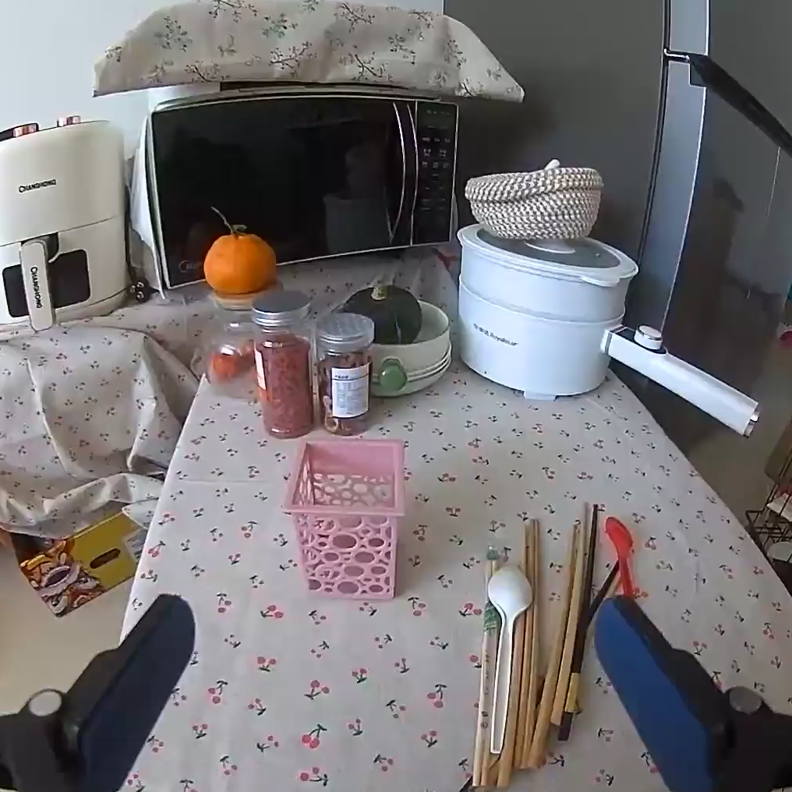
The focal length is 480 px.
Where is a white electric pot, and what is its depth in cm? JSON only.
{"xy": [540, 310], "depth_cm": 50.4}
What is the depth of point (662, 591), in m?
0.36
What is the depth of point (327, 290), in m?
0.71
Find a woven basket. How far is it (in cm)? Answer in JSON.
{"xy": [553, 201], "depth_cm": 46.5}
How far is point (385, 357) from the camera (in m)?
0.52
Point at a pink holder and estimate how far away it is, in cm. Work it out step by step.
Location: (345, 486)
Edge pixels: (344, 439), (344, 597)
Size in the image = 597 - 439 = 158 px
Physical size ≈ 12.0 cm
Depth = focal length * physical size / size in the image = 480 * 12.0 / 158 = 36.5 cm
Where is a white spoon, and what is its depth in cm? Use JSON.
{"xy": [510, 595], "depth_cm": 34.3}
